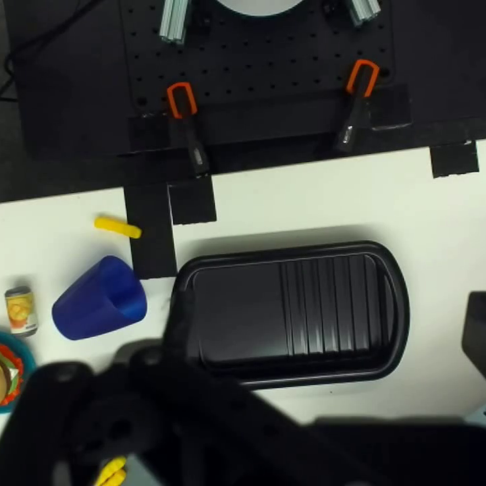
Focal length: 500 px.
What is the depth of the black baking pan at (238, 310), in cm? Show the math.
Actual span ~ 15.1 cm
Opposite edges: (280, 249), (293, 386)
Apparent span = sqrt((293 - 280)**2 + (386 - 249)**2) = 138 px
Distance = focal length * actual span / apparent span = 500 * 15.1 / 138 = 54.7 cm
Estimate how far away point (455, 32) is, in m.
0.556
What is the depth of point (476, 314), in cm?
15.2
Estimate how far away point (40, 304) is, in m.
0.583
